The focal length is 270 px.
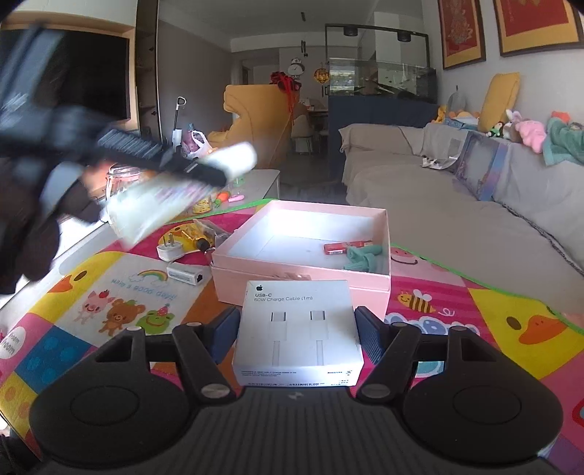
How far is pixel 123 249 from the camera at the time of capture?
442 millimetres

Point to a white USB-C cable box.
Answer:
[298,329]

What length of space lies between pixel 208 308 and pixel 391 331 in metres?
0.27

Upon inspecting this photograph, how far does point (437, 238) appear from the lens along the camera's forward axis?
616 millimetres

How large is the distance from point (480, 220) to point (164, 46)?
3756 mm

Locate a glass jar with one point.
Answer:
(120, 175)

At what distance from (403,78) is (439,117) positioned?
0.54 metres

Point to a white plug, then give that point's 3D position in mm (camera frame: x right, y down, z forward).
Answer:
(169, 250), at (-200, 7, 399)

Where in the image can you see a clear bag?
(199, 234)

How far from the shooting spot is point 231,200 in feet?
3.45

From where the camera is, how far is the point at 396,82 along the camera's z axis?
207.4cm

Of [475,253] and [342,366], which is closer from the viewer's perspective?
[342,366]

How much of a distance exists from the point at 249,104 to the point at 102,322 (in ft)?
6.34

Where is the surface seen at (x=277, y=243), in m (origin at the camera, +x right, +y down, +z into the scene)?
(-0.030, -0.004, 0.450)

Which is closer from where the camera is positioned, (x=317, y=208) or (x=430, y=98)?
(x=317, y=208)

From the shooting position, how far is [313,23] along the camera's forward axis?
3.66 m

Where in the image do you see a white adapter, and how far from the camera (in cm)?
(186, 274), 35.8 cm

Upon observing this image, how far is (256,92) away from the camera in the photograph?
1.77 metres

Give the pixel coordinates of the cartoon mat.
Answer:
(109, 299)

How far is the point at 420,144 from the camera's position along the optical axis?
5.985ft

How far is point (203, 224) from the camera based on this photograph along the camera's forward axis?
1.530 feet

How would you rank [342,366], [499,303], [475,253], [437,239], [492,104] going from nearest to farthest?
[342,366], [499,303], [475,253], [437,239], [492,104]

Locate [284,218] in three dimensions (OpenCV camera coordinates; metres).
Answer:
(-0.020, -0.048, 0.459)
